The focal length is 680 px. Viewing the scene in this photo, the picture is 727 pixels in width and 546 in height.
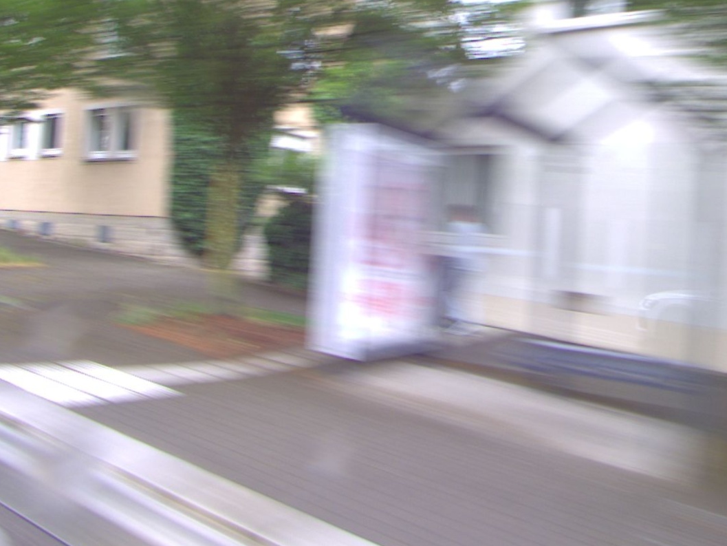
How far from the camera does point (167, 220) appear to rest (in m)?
14.7

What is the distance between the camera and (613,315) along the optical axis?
8614 mm

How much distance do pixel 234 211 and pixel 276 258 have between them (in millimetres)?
4241

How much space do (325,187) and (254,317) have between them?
13.0ft

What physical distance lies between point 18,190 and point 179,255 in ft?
21.1

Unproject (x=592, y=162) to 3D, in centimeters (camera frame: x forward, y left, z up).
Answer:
(882, -310, 145)

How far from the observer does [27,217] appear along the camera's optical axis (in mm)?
18413

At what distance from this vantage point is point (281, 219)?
11815mm

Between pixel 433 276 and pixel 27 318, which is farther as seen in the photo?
pixel 27 318

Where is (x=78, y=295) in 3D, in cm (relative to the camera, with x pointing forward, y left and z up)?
(1016, 390, -28)

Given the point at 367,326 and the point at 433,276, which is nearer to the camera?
the point at 367,326

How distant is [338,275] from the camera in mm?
6165

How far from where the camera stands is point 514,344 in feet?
28.7

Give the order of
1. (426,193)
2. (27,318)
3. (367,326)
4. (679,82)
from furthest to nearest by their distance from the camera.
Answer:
(27,318), (426,193), (367,326), (679,82)

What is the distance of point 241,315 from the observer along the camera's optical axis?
8389 millimetres

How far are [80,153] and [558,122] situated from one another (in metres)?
12.0

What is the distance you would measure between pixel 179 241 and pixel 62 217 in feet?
13.5

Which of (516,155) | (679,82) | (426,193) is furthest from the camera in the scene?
(516,155)

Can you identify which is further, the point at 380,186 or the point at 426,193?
the point at 426,193

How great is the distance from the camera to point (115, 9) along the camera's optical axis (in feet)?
23.9

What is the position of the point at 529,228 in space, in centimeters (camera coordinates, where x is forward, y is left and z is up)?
(941, -236, 61)

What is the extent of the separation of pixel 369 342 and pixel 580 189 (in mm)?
4212

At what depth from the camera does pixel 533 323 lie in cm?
933
